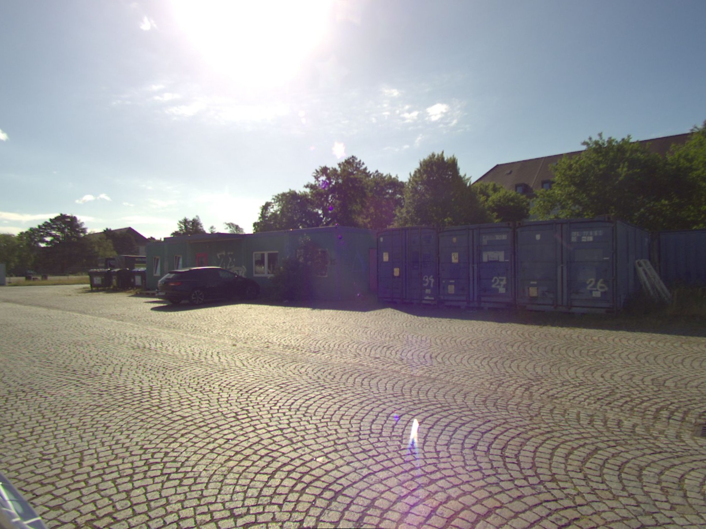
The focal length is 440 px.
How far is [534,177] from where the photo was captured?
235 ft

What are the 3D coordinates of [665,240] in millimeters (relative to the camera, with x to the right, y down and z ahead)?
(11565, -878, 16518)

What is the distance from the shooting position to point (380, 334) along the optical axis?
31.0 ft

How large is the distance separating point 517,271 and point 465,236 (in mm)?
1924

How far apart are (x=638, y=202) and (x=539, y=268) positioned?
1907cm

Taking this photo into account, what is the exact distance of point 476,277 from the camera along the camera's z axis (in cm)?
1367

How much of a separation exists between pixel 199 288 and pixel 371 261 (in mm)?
7349

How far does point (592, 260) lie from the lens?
459 inches

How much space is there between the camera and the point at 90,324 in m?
11.8

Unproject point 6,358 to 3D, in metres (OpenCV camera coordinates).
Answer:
(-5.69, 1.51, 7.15)

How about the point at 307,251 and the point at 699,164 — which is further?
the point at 699,164

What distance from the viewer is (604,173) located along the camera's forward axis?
2746cm

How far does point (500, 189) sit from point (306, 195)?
28487 mm

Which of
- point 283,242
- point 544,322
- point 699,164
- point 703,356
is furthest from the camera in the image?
point 699,164

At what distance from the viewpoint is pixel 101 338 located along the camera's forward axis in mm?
9341

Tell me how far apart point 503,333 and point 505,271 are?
448 centimetres

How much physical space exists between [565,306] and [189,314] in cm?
1134

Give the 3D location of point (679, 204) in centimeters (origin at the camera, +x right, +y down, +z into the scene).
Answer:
(1921, -344, 2623)

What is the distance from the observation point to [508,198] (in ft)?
181

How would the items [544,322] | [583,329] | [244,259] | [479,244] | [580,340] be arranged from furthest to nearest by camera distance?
[244,259], [479,244], [544,322], [583,329], [580,340]

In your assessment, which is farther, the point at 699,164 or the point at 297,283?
the point at 699,164

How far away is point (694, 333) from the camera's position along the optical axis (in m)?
8.48

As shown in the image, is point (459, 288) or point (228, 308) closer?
point (459, 288)
